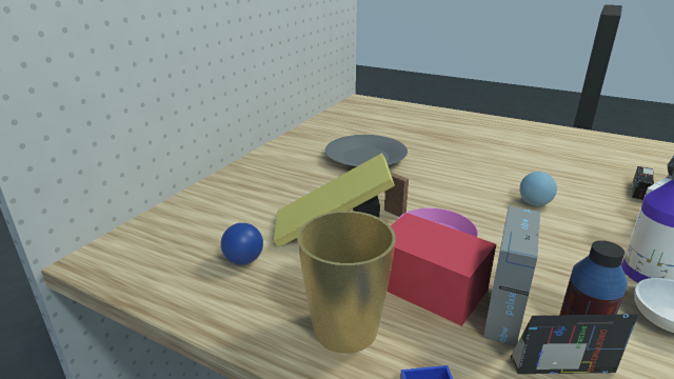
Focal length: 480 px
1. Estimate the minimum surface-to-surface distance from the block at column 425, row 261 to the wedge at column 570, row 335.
about 0.06 meters
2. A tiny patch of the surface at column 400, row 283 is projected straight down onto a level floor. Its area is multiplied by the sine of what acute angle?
about 0°
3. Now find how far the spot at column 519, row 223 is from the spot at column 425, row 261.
about 0.11 meters
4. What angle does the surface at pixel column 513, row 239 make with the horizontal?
about 0°
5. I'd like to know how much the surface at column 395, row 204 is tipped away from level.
about 90°
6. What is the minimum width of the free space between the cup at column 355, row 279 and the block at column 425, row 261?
about 0.04 meters
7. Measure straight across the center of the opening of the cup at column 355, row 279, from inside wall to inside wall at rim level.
about 0.09 meters
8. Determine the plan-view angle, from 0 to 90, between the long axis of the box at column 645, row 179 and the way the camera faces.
about 30°
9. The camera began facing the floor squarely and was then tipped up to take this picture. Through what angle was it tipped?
about 62°
